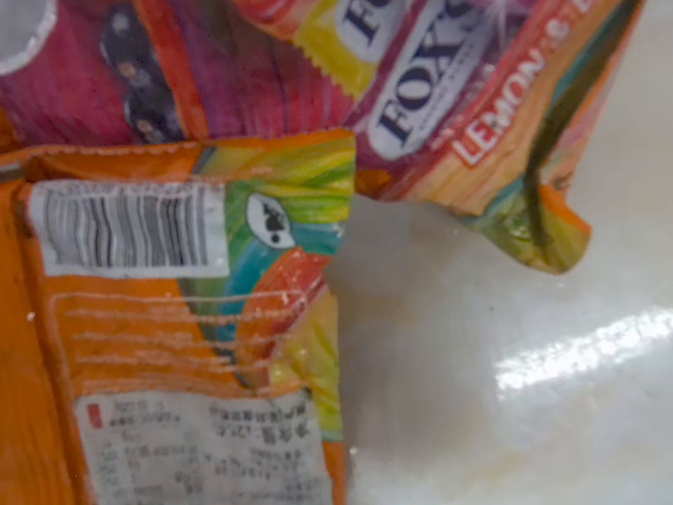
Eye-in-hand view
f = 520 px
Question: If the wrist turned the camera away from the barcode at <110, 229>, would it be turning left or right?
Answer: right

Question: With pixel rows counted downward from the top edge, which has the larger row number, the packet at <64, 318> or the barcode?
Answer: the packet

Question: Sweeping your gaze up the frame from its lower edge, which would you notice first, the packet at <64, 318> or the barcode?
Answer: the packet

